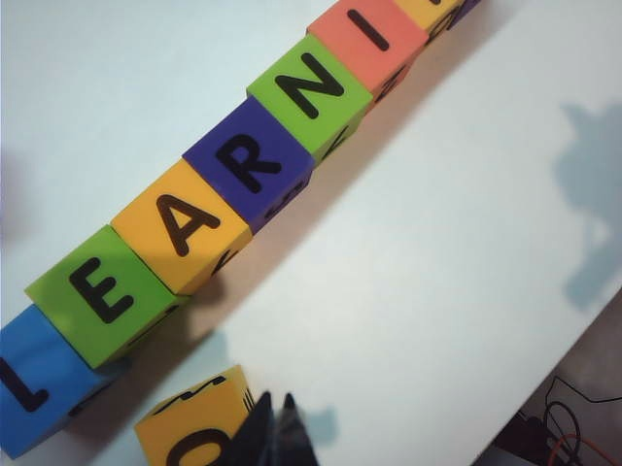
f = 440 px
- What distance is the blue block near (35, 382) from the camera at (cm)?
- 18.6 cm
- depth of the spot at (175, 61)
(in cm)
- 28.8 cm
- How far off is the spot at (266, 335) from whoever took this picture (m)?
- 0.270 m
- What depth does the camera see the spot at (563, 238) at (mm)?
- 302 mm
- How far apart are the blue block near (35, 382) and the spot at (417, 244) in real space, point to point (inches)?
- 8.6 in
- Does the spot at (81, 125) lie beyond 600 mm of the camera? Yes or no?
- No
